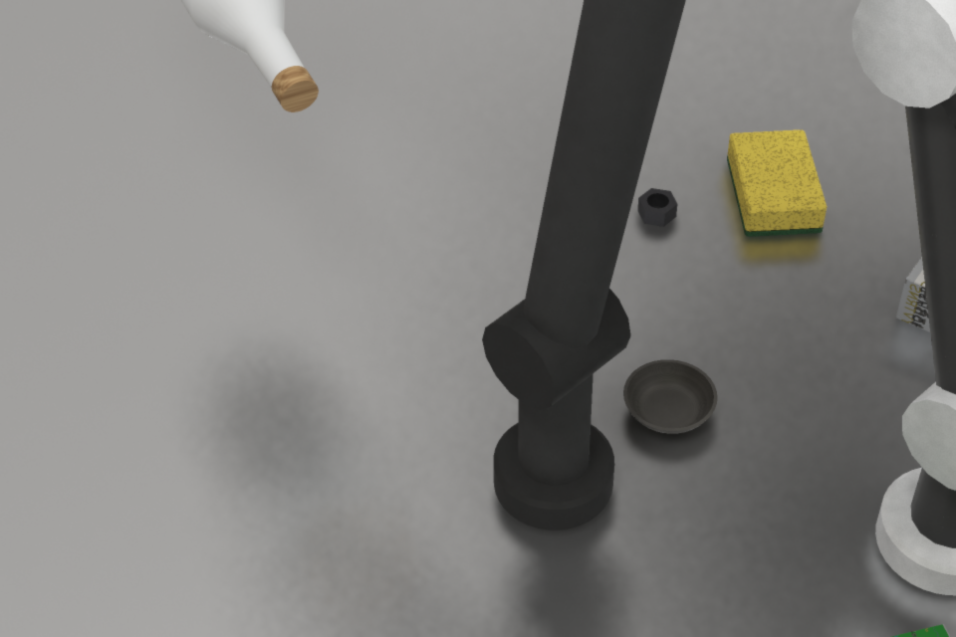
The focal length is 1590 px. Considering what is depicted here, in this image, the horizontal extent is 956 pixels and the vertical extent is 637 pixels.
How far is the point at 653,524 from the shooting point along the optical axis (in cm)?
126.0

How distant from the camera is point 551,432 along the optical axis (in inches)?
47.09

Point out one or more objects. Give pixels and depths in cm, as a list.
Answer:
- sponge (776, 183): 147.9 cm
- nut (658, 201): 150.5 cm

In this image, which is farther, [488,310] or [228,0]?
[488,310]

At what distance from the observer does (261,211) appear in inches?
59.72

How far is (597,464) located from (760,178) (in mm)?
374

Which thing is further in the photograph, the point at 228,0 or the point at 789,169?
the point at 789,169

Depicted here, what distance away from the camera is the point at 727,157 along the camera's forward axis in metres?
1.548

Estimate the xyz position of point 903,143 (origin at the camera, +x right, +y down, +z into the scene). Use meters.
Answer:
(0.418, -0.172, 1.564)

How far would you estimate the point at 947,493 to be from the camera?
115.7cm

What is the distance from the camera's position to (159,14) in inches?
68.29

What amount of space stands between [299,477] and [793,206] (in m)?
0.517

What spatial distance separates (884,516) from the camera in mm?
1221

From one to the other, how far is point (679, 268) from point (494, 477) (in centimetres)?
30.5

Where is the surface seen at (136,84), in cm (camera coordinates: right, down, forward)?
(-35.4, -24.3, 165.3)

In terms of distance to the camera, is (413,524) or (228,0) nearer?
(228,0)

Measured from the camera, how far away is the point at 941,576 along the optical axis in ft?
3.904

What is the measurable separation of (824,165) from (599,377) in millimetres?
353
